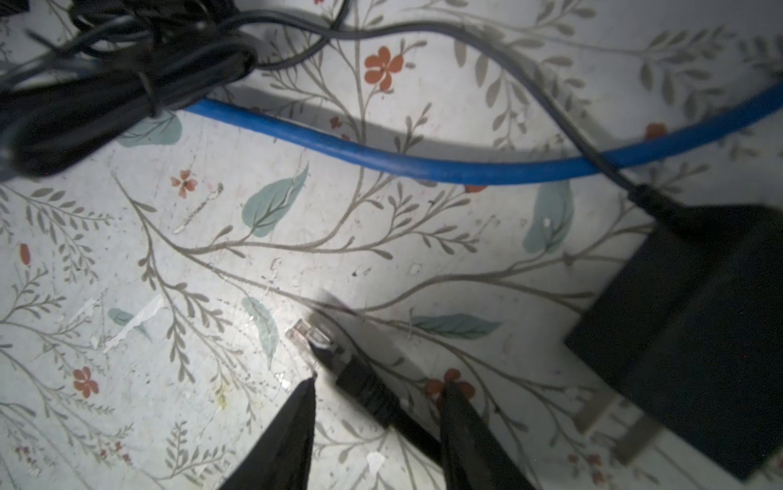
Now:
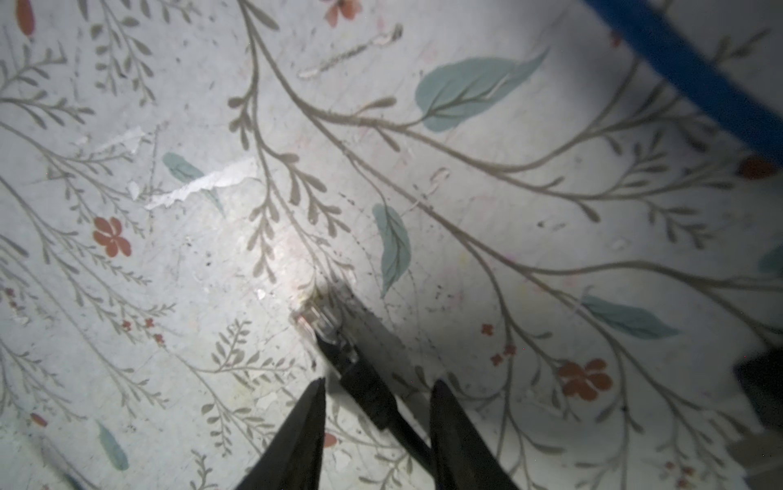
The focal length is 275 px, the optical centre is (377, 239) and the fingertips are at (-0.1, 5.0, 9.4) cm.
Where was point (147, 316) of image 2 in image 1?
[115, 440]
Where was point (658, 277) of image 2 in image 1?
[457, 284]
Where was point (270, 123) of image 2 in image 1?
[165, 267]
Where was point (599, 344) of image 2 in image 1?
[444, 355]
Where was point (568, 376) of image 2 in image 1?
[435, 392]
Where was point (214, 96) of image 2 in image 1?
[130, 262]
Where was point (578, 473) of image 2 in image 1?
out of view
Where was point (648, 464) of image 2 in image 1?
[551, 462]
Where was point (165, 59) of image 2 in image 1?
[99, 250]
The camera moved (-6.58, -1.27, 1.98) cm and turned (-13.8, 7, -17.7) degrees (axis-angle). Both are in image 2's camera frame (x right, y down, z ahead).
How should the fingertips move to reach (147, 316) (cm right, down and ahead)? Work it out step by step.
Same point in image 1: (115, 440)
Lens distortion: small
Without the rotation = (115, 440) rotated by (13.8, -7, 17.7) degrees = (34, 282)
Disparity in x = 34 - 147 = -113 px
Pixels from centre = 34 - 377 = -343 px
Depth = (focal length * move right - pixels from centre * move ahead) / disparity = (275 * (-6.58) - (-343) * 1.98) / (-113) = (-1809.5 - (-679.14)) / (-113) = -1130.36 / (-113) = 10.0 cm
Right of the camera ~ -8.4 cm
Down from the camera ~ 2.6 cm
From the fingertips = (right, down, depth) - fingertips = (-8.4, 2.6, 10.0) - (-0.1, 5.0, 9.4) = (-8.3, -2.4, 0.6) cm
Between the fingers? no
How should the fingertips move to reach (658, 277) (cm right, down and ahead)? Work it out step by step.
Same point in image 1: (457, 284)
Lens distortion: small
Without the rotation = (457, 284) rotated by (13.8, -7, 17.7) degrees = (414, 234)
Disparity in x = 414 - 658 = -244 px
Pixels from centre = 414 - 377 = 37 px
Depth = (focal length * move right - pixels from centre * move ahead) / disparity = (275 * (-6.58) - 37 * 1.98) / (-244) = (-1809.5 - 73.26) / (-244) = -1882.76 / (-244) = 7.7 cm
Right of the camera = (x - centre x) * depth / focal length = (658 - 377) * 7.7 / 275 = 7.9 cm
Down from the camera = (y - centre y) * depth / focal length = (277 - 239) * 7.7 / 275 = 1.1 cm
From the fingertips = (right, down, depth) - fingertips = (7.9, 1.1, 7.7) - (-0.1, 5.0, 9.4) = (8.0, -3.9, -1.7) cm
Between the fingers? no
